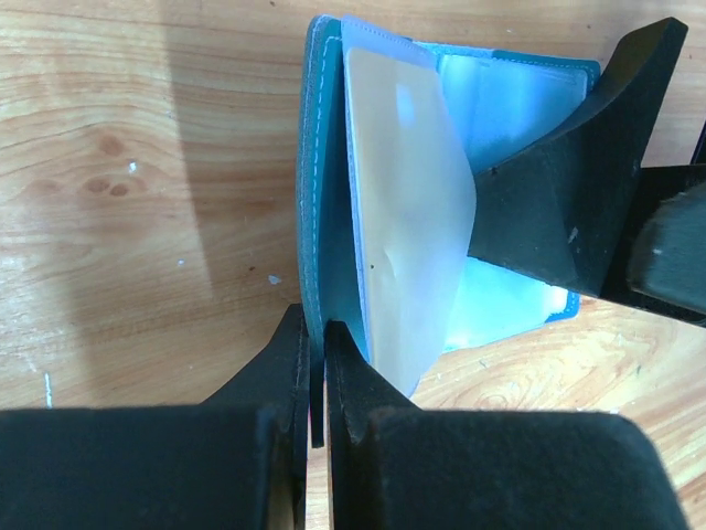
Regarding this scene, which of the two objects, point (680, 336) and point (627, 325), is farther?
point (680, 336)

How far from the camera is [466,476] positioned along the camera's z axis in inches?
1.30

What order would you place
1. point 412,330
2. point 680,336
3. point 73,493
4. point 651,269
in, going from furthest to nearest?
1. point 680,336
2. point 412,330
3. point 651,269
4. point 73,493

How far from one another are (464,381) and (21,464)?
6.98 inches

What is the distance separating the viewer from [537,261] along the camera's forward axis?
162 millimetres

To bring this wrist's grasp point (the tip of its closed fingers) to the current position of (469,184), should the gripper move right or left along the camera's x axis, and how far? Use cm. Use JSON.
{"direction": "right", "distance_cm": 4.6}

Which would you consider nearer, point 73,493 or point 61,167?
point 73,493

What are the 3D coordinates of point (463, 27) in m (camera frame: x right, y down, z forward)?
(0.038, -0.082, 0.166)

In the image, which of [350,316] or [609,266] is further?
[609,266]

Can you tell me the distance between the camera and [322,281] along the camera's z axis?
118 millimetres

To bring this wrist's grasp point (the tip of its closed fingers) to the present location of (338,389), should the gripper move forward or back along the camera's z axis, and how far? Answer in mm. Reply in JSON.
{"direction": "back", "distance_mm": 59}

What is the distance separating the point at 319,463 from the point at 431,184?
10.3 centimetres

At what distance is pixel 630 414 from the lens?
0.251 m

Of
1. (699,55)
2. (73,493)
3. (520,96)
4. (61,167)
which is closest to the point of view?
(73,493)

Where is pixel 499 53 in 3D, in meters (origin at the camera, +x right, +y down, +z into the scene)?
(0.050, -0.073, 0.168)

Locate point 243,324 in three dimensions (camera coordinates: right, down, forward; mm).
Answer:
(-34, 18, 144)

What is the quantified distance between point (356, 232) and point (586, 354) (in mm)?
164

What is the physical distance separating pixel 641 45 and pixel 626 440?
0.184 m

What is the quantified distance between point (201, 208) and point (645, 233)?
106mm

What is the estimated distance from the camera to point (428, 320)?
0.477 ft

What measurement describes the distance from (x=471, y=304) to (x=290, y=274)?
0.068 m

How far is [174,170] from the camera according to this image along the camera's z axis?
0.128 metres

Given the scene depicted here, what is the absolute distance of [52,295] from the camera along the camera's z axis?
11.8 centimetres

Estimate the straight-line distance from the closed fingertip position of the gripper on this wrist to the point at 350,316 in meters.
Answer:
0.026

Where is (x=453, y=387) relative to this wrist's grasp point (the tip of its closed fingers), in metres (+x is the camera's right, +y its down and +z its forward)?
(0.049, 0.028, 0.041)

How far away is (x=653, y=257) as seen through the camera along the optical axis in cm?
7.2

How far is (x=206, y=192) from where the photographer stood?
13.3cm
